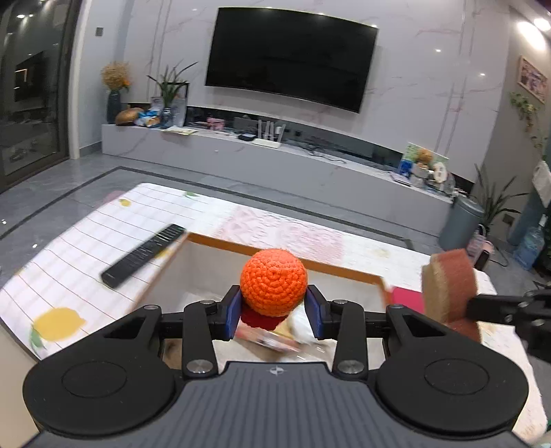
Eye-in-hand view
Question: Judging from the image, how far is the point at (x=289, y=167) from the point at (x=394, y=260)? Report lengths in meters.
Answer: 1.249 meters.

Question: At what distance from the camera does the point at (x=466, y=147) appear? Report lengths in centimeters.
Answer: 154.4 centimeters.

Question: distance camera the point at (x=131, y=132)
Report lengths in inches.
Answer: 70.9 inches.

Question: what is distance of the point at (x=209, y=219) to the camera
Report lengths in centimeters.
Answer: 60.7 centimeters.

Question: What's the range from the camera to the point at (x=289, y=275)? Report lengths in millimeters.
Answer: 135 millimeters.

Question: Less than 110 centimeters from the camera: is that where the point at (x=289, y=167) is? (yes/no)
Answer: No.

